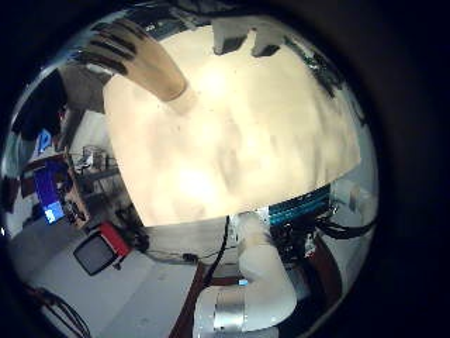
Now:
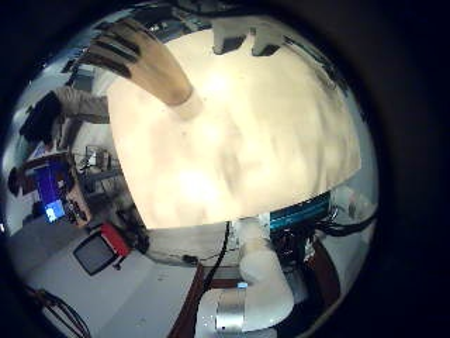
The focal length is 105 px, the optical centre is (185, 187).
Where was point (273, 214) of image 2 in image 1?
[272, 209]
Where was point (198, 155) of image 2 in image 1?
[195, 150]
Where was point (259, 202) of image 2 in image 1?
[258, 197]
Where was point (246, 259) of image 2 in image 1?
[246, 256]
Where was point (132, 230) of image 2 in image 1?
[132, 229]
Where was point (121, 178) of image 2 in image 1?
[119, 177]
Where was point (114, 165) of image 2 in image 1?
[112, 164]
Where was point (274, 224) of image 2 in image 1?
[274, 219]
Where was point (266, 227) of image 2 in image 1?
[265, 222]
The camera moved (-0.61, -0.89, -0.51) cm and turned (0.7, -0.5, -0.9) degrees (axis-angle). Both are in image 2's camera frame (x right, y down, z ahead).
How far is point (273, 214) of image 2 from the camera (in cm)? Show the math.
In image 1: (272, 209)
Lens distortion: too large to triangulate
Estimated depth: about 31.3 cm
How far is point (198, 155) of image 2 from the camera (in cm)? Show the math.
In image 1: (195, 150)
Lens distortion: small
With the camera's turn undone = (195, 150) rotated by (-0.7, 0.5, 0.9) degrees = (196, 152)
Disparity in y = 152 - 155 = -3 px, too small to triangulate
Estimated depth: about 28.7 cm
